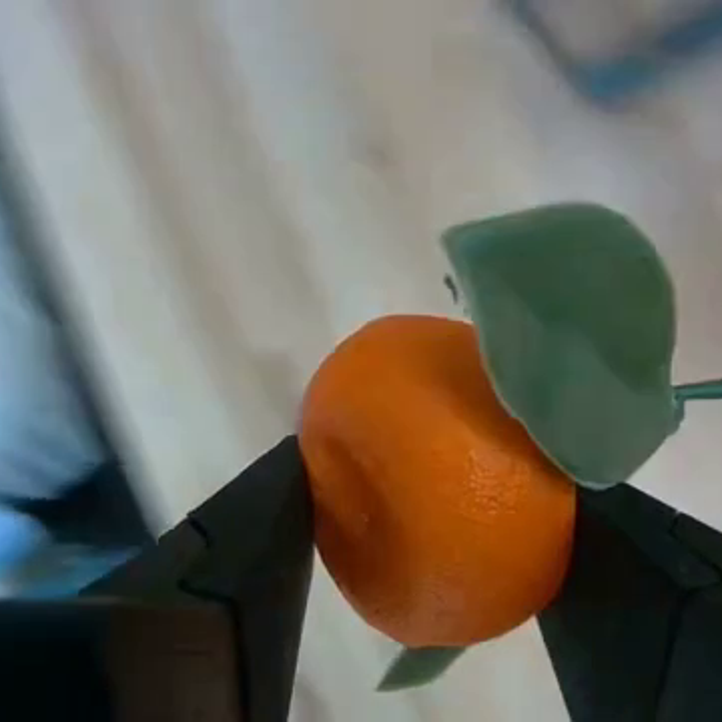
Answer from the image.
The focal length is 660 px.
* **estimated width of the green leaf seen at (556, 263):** 2.3 cm.
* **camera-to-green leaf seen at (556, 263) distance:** 7.7 cm.
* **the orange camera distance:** 7.9 cm.
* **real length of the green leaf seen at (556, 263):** 3.4 cm.
